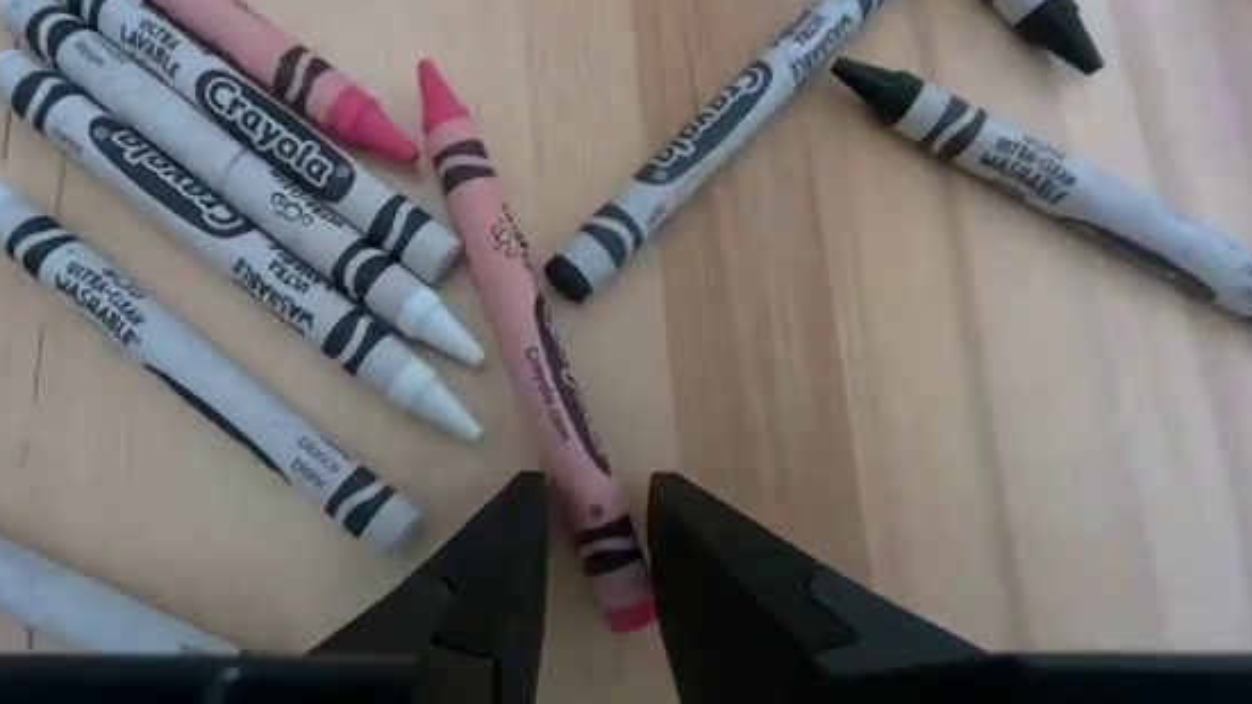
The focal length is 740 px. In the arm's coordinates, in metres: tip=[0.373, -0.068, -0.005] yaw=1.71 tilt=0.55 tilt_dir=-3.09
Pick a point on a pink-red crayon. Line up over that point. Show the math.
Pink-red crayon: pixel (537, 348)
Going straight down, the gripper lands at: (607, 496)
Gap right in the image ≈ -0.010 m
Gap up in the image ≈ 0.022 m
Image right, in the arm's axes = (cos(yaw), sin(yaw)) = (cos(1.71), sin(1.71)) = (-0.139, 0.990)
Image up, in the arm's axes = (-sin(yaw), cos(yaw)) = (-0.990, -0.139)
Move = gap right × image right + gap up × image up = -0.010 × (-0.139, 0.990) + 0.022 × (-0.990, -0.139) = (-0.020, -0.013) m
Goal = tip + move = (0.373, -0.068) + (-0.020, -0.013) = (0.353, -0.081) m
Distance to move = √((-0.020)² + (-0.013)²) = 0.024 m
Already lined up (within 0.02 m)? 0.024 ≥ 0.02, so no
